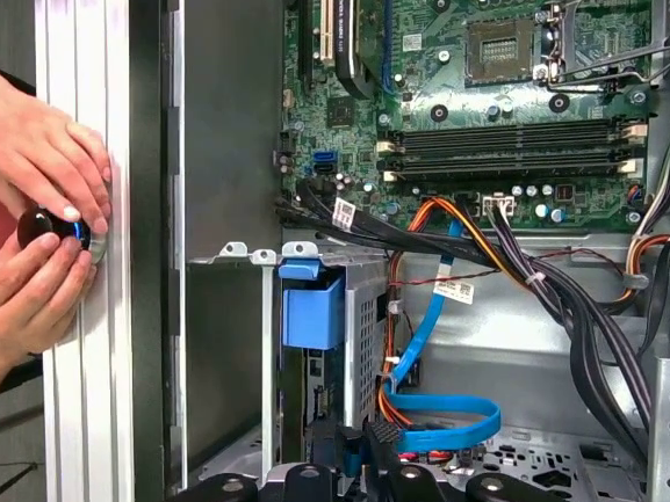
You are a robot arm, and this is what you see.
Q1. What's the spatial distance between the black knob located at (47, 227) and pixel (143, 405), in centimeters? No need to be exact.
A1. Approx. 27 centimetres.

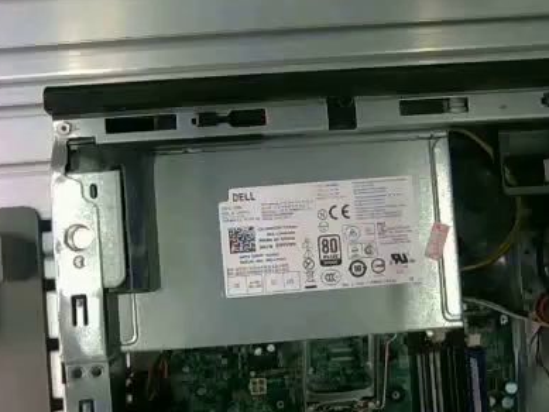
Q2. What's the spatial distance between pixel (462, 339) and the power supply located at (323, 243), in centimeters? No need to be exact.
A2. Approx. 17 centimetres.

